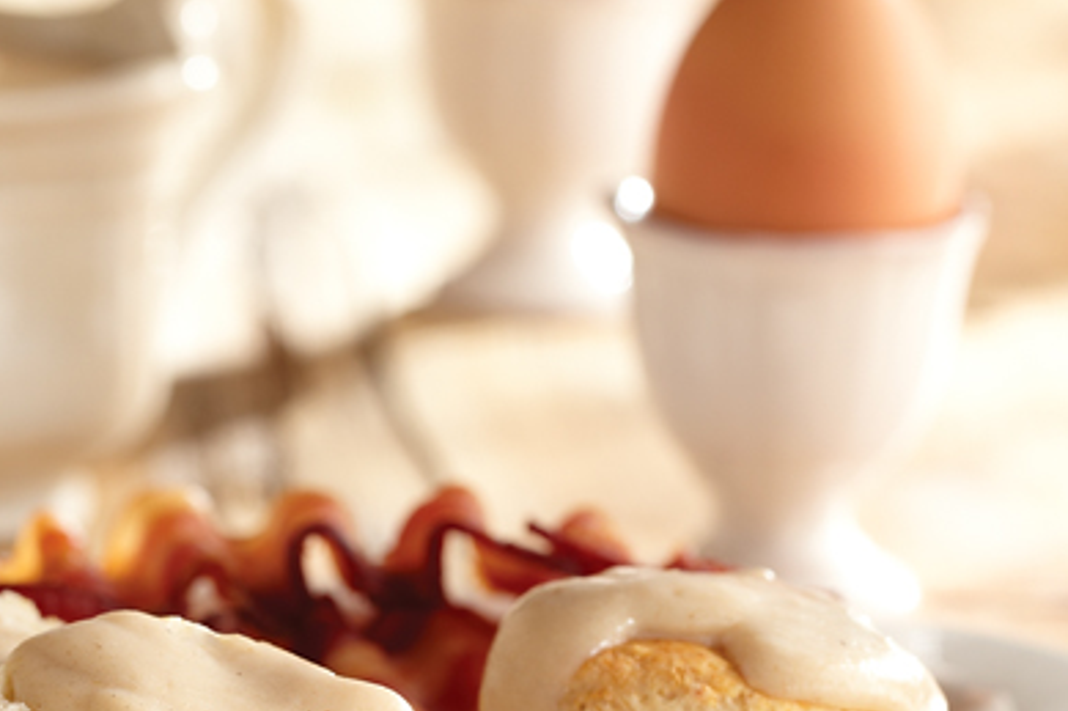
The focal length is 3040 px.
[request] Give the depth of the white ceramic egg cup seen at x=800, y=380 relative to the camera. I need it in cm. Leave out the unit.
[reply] 44.3
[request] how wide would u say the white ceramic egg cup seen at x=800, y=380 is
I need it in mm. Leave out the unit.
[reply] 51
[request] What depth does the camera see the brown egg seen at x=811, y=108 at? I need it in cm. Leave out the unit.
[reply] 42.4
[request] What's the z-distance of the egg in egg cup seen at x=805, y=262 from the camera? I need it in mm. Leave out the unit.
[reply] 431
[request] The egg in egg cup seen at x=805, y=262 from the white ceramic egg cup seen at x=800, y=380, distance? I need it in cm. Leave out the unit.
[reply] 2.0
